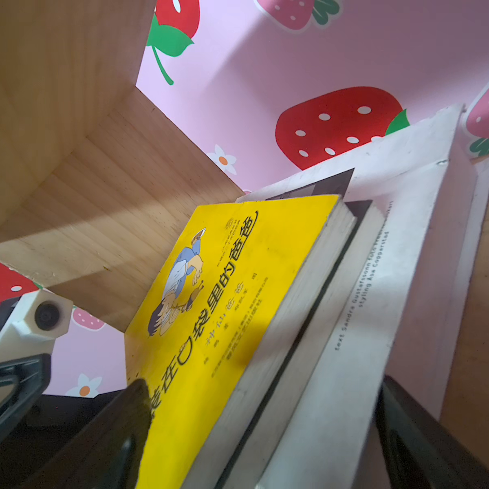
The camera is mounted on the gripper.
Q: If the dark-covered book @ (x=360, y=209) were dragged vertically to the bottom of the photo, would the bottom-left quarter contain it?
A: No
Q: Which way could the yellow cartoon book @ (x=214, y=296) slide in the image and risk hitting the thick white book @ (x=375, y=275), left or right?
A: Right
Q: Reading across the image the way English is read, which one comes earlier, the dark-covered book @ (x=360, y=209) or the yellow cartoon book @ (x=214, y=296)?
A: The yellow cartoon book
Q: Would the yellow cartoon book @ (x=214, y=296) need a longer hook than the thick white book @ (x=375, y=275) to pull it in to the camera?
A: Yes
Q: After mirroring the image left-to-right, on which side of the gripper, left or right, would the thick white book @ (x=375, y=275) sit?
A: Left
